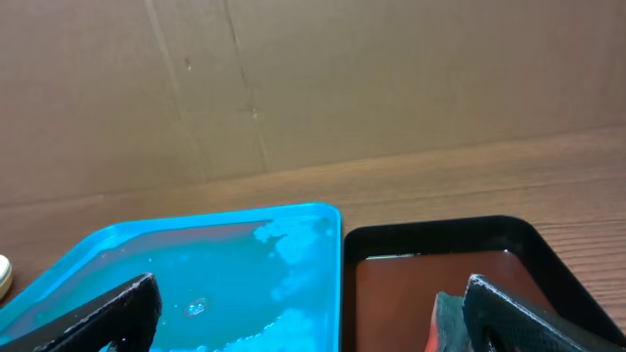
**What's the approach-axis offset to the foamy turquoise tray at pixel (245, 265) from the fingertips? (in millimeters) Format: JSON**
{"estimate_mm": 240}

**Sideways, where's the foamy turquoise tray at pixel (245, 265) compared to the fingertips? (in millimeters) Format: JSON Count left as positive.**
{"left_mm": 83}

